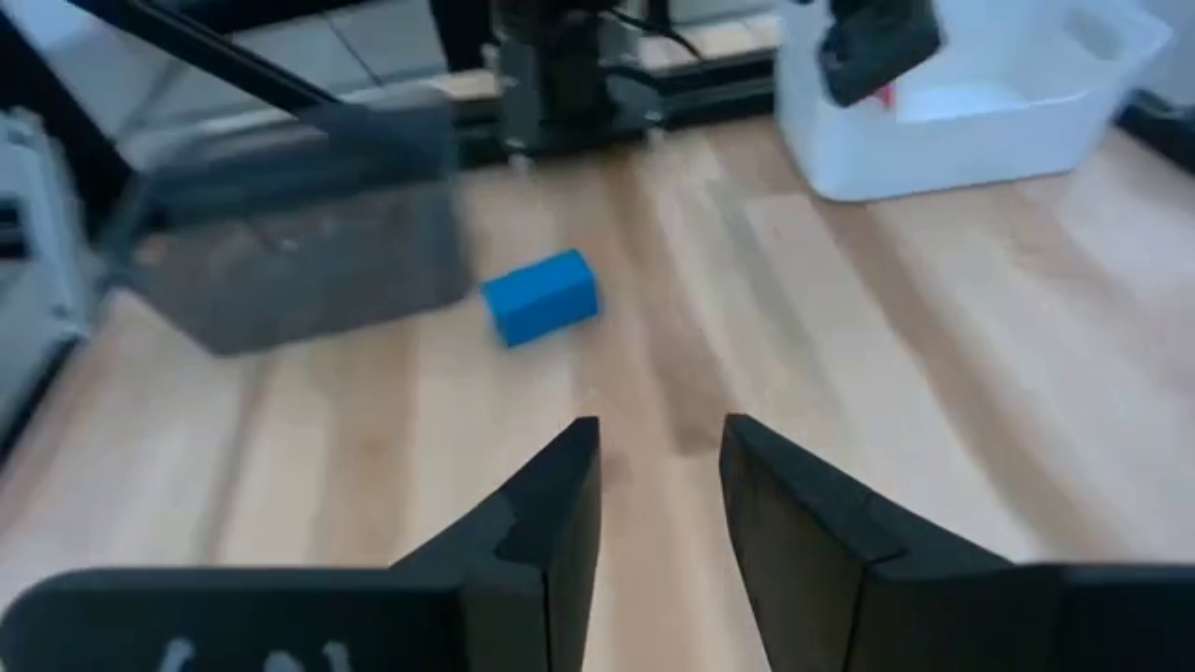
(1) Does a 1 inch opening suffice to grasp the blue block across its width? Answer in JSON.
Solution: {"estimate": false}
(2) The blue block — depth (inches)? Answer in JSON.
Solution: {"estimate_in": 13.3}
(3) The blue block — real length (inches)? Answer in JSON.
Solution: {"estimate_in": 2.3}
